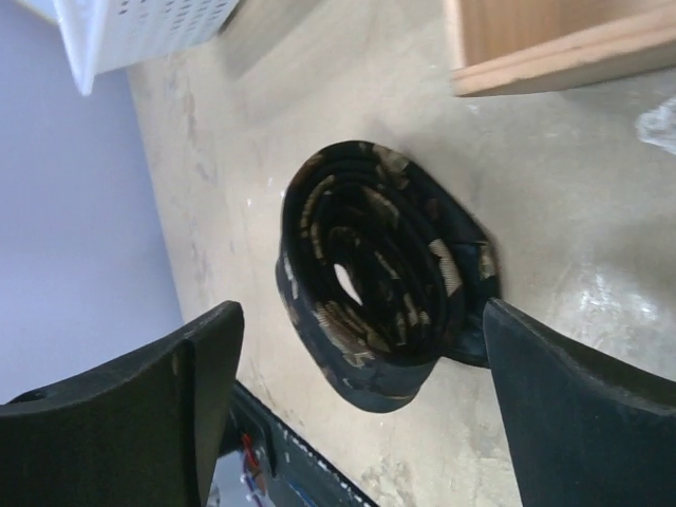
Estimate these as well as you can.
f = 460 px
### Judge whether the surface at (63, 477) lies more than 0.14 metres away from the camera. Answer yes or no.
no

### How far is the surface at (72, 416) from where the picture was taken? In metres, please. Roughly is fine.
0.07 metres

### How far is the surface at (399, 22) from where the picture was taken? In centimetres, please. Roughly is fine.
20 centimetres

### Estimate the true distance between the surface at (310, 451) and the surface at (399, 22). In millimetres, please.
367 millimetres

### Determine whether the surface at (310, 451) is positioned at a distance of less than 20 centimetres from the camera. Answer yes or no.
no

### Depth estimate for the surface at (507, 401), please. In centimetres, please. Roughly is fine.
12 centimetres

